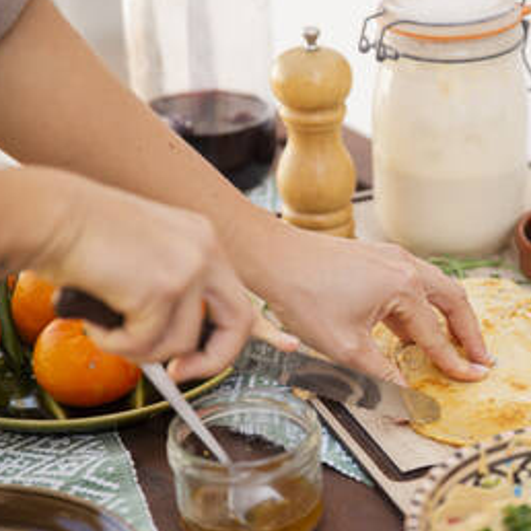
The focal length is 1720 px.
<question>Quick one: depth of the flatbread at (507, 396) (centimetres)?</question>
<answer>102.0 centimetres</answer>
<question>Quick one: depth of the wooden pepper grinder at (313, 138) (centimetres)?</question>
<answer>118.4 centimetres</answer>
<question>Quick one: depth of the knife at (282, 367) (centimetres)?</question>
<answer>101.2 centimetres</answer>
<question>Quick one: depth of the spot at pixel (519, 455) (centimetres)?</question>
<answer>85.5 centimetres</answer>
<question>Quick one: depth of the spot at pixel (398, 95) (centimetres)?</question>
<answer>116.7 centimetres</answer>
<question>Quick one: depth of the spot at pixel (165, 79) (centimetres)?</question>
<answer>136.4 centimetres</answer>
